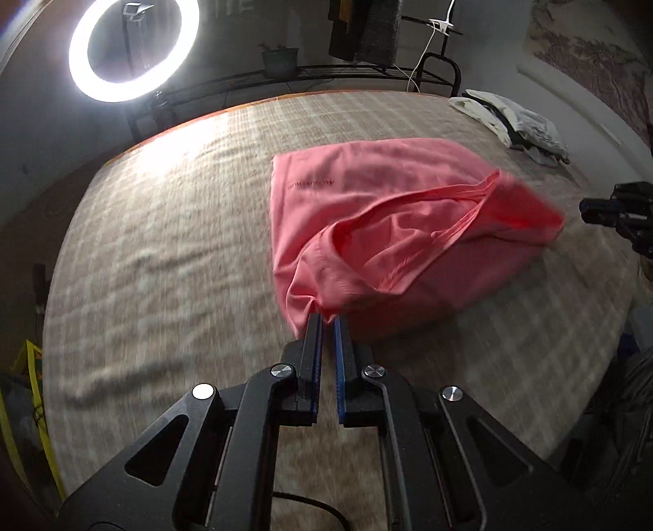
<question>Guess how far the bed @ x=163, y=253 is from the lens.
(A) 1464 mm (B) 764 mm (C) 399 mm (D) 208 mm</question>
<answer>(D) 208 mm</answer>
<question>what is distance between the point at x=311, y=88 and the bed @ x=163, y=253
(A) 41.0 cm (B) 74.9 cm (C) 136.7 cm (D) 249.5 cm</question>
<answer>(C) 136.7 cm</answer>
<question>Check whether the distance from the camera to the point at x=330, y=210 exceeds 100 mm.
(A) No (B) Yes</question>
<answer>(B) Yes</answer>
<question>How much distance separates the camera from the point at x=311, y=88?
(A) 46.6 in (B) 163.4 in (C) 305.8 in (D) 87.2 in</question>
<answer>(A) 46.6 in</answer>
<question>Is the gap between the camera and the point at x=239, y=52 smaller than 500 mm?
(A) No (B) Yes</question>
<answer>(A) No</answer>
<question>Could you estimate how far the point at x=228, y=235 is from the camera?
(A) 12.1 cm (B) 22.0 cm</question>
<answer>(B) 22.0 cm</answer>
